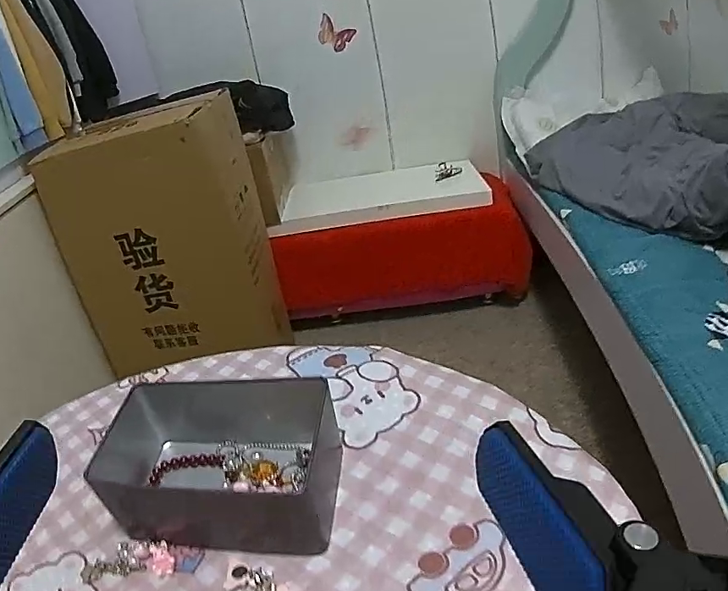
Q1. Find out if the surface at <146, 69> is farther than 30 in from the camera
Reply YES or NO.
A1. YES

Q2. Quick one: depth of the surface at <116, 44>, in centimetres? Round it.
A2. around 140 cm

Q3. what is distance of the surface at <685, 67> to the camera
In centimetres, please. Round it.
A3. around 154 cm

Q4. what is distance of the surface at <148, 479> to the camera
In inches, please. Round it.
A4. around 14 in

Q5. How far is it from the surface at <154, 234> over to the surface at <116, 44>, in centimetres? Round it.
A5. around 80 cm

